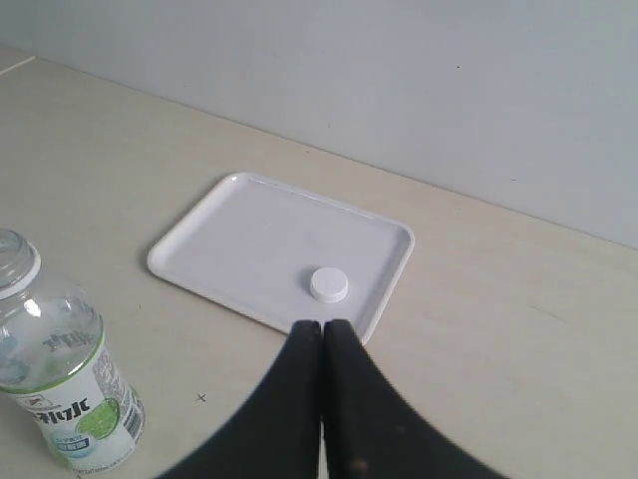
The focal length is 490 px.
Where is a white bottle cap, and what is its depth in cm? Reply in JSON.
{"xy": [329, 281], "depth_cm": 52.5}
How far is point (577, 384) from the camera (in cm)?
45.3
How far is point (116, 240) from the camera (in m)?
0.573
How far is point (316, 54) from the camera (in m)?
0.616
